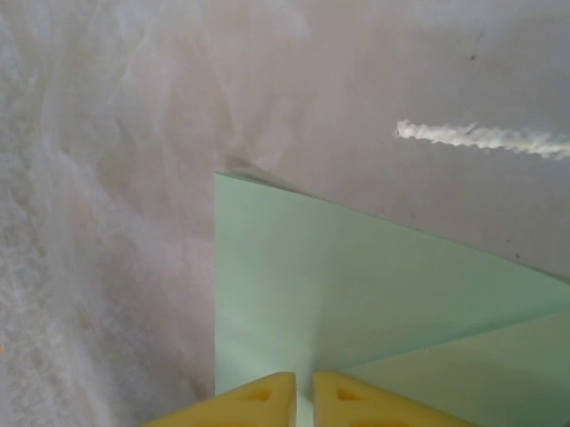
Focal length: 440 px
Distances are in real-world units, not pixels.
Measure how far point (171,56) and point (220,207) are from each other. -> About 40 mm apart.
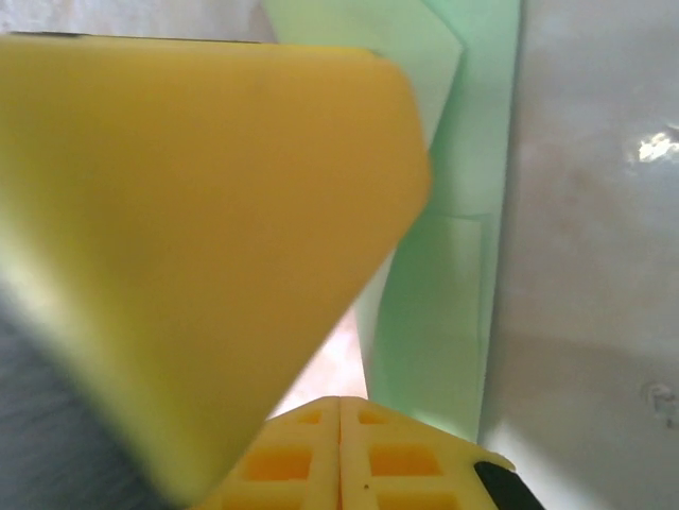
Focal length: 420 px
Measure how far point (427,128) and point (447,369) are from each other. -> About 56 mm apart.
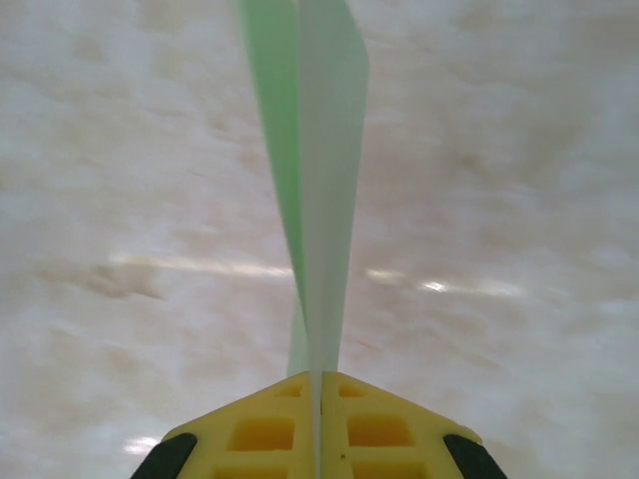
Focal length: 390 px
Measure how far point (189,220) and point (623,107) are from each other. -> About 267 mm apart.
